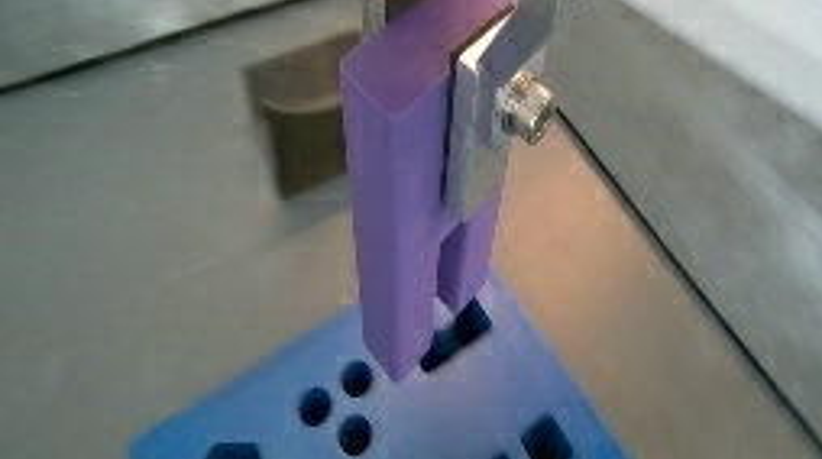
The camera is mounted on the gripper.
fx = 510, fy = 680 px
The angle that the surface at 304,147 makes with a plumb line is 1 deg.
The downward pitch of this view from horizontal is 47 deg.
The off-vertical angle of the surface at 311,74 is 39 deg.
